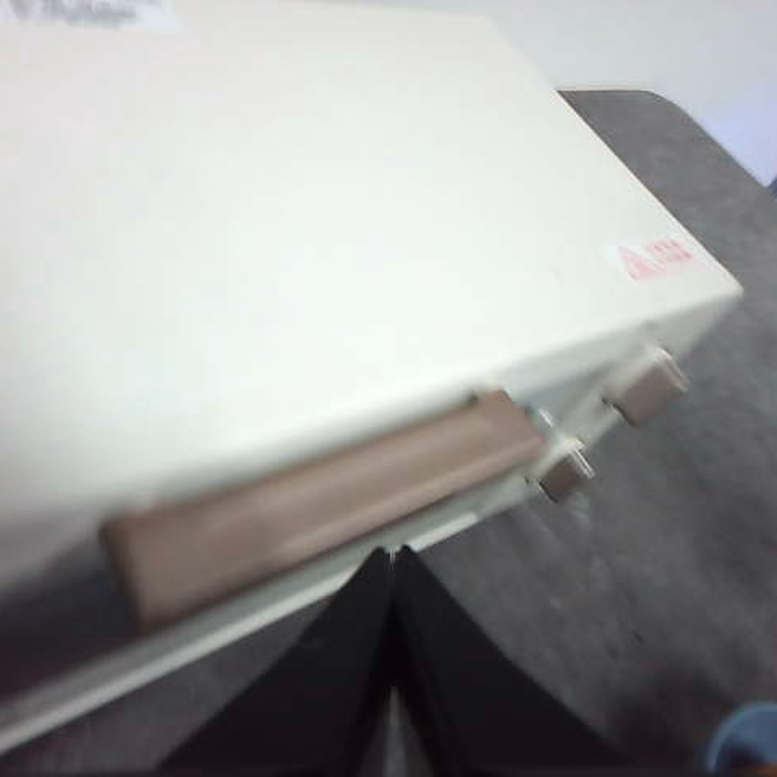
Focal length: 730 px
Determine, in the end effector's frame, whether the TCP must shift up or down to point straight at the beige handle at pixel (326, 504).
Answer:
Down.
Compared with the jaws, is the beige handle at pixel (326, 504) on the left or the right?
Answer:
Left.
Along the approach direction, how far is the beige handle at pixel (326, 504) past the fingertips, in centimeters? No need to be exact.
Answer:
7 cm.
